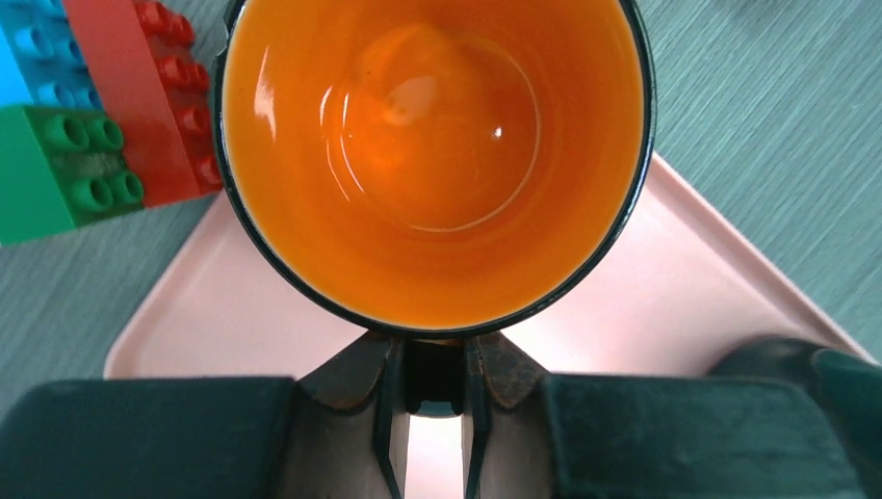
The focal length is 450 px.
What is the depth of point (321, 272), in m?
0.103
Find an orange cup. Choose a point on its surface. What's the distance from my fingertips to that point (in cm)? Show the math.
Where the fingertips would meet: pixel (433, 306), depth ≈ 14.9 cm
Orange cup: pixel (433, 124), depth ≈ 13.9 cm
Forward = object depth - fingertip depth = 13.9 - 14.9 = -1.0 cm
Right of the fingertips ≈ 0.0 cm
Down from the fingertips ≈ -5.8 cm
Straight-line distance = √(forward² + right² + down²) = √((-1.0)² + 0.0² + (-5.8)²) = 5.9 cm
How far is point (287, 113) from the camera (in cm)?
10.8
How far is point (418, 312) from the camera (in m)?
0.106
